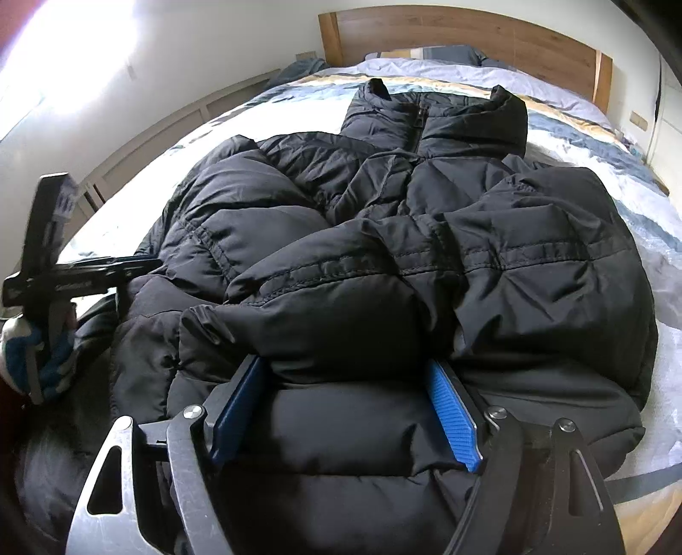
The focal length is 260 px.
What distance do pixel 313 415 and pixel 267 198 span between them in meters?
0.167

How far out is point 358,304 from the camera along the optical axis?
0.316ft

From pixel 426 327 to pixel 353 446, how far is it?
2.14 inches

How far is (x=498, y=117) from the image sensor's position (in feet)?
0.870

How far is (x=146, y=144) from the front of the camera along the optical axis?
87.7 cm

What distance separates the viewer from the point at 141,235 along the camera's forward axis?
32.2cm

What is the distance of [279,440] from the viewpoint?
8.5cm

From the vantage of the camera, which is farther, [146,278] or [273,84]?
[273,84]

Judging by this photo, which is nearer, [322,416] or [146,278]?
[322,416]

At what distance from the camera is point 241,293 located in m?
0.112

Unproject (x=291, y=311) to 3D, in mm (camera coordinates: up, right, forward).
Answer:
(-8, -20, 97)

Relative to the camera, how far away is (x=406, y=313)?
9.9 cm

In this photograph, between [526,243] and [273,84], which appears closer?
[526,243]

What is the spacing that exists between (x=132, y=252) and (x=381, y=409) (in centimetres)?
40.6

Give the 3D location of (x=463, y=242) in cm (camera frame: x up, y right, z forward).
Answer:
(2.1, 5.1, 10.6)

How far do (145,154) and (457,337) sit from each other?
1.489 metres

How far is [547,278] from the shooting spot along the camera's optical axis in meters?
0.086

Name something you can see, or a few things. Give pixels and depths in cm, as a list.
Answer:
- black puffer jacket (426, 255): 10.1 cm
